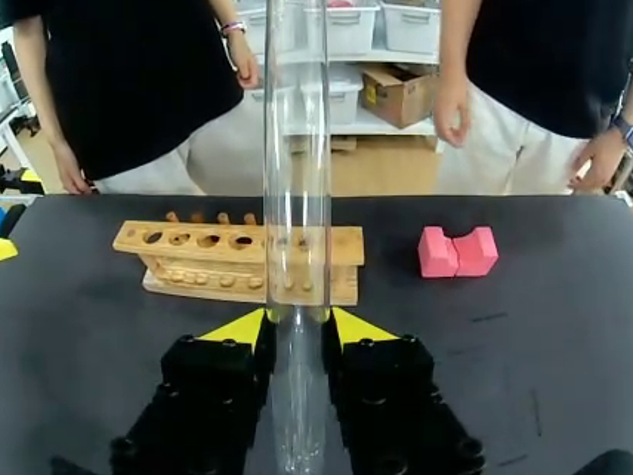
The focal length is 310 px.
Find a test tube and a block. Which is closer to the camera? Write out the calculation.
Test tube: at (295, 49), depth ≈ 10.1 cm
Block: at (437, 252), depth ≈ 29.9 cm
Comparison: 10.1 < 29.9
Answer: test tube
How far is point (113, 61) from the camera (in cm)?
36.9
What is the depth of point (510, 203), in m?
0.39
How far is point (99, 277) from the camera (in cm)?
33.2
